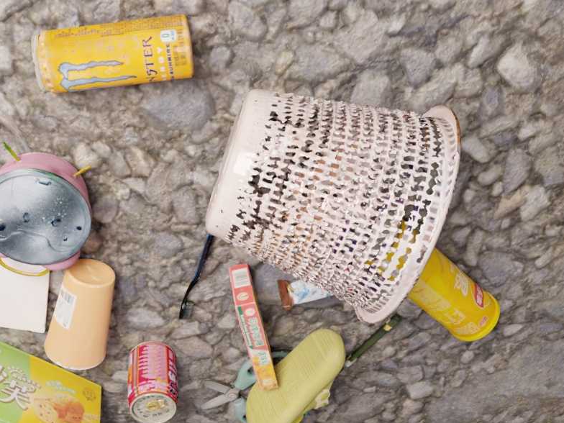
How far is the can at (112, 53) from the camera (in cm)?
62.4
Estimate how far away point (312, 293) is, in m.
0.831
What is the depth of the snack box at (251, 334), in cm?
84.4
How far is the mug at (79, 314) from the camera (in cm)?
81.0
